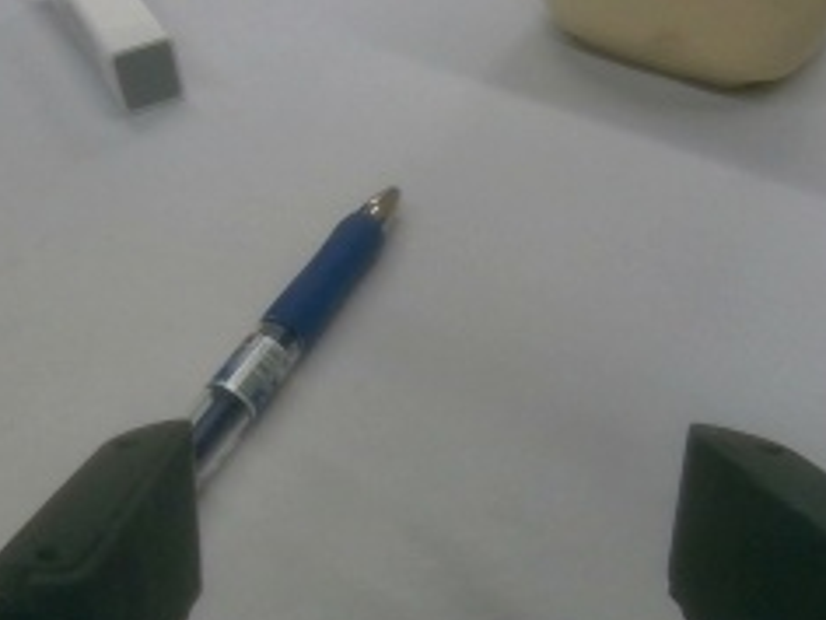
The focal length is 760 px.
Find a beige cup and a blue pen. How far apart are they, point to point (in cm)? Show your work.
Beige cup: pixel (726, 40), depth ≈ 21.0 cm
Blue pen: pixel (246, 383), depth ≈ 15.3 cm
Difference across the image ≈ 15.8 cm
Depth difference = 21.0 − 15.3 = 5.7 cm
Distance = √(difference across the image² + depth difference²) = √(15.8² + 5.7²) = 16.8 cm
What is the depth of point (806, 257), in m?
0.185
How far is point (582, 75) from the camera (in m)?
0.233
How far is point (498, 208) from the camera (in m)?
0.199
